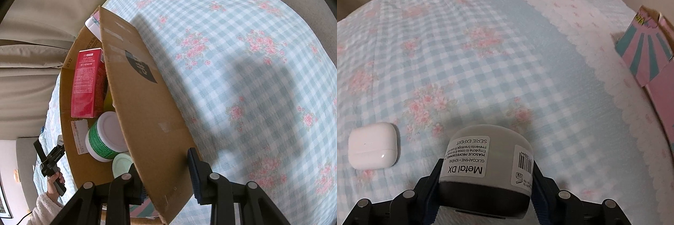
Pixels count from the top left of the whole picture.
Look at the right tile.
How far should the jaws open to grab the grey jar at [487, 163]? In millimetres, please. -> 50 mm
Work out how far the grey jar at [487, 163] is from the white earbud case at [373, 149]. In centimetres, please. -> 11.9 cm
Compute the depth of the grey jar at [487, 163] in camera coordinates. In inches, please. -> 3.1 in
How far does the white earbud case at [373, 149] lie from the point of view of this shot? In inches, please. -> 5.0 in
